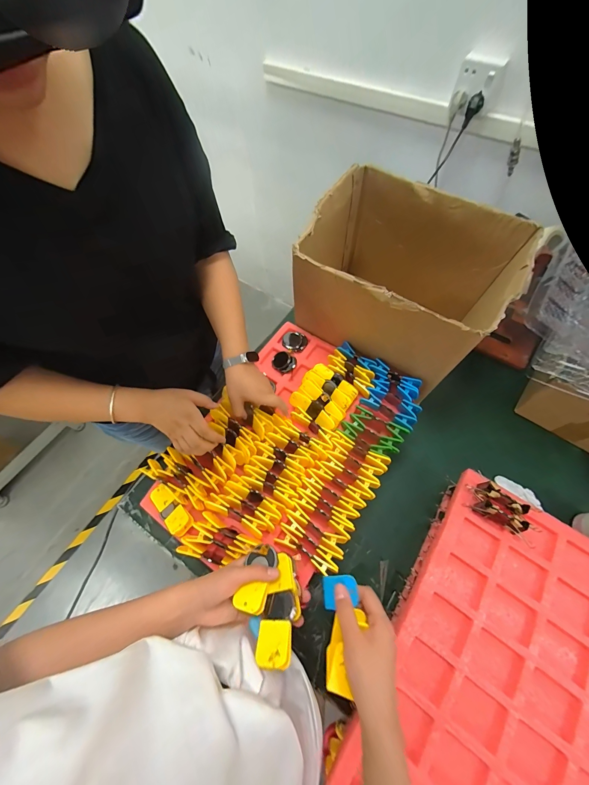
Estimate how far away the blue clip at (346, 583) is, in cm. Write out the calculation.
Edges: (322, 593), (358, 593)
Real size ≈ 4.5 cm
Apparent size = 358 - 322 = 36 px
Focal length ≈ 300 px
Depth = focal length × real size / apparent size = 300 × 4.5 / 36 = 37.5 cm
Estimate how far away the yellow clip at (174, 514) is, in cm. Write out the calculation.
Edges: (152, 489), (186, 531)
Real size ≈ 9.9 cm
Apparent size = √((186 - 152)² + (531 - 489)²) = 54 px
Depth = focal length × real size / apparent size = 300 × 9.9 / 54 = 55.0 cm
